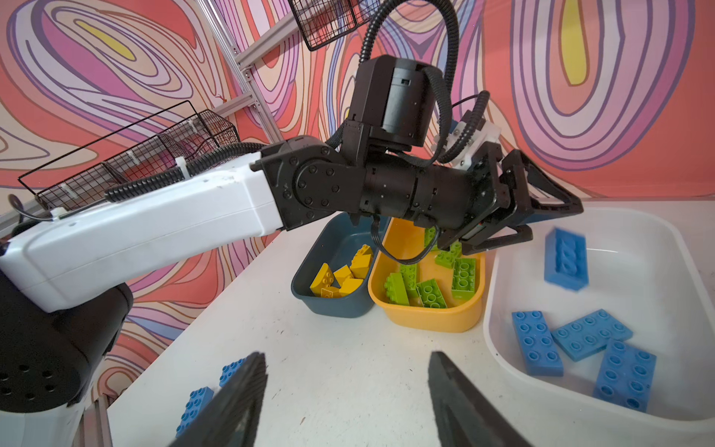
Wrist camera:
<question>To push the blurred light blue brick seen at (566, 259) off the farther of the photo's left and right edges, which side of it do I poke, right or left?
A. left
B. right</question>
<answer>B</answer>
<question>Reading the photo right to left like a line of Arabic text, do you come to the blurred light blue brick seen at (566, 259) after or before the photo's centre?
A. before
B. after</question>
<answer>A</answer>
